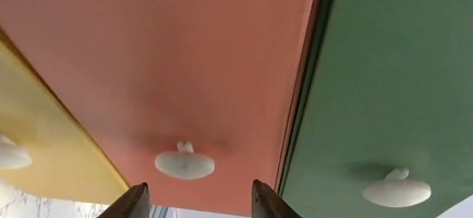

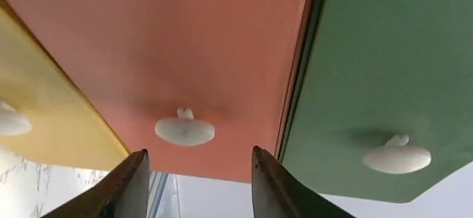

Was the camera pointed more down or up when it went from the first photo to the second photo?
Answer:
down
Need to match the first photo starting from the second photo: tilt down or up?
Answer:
up
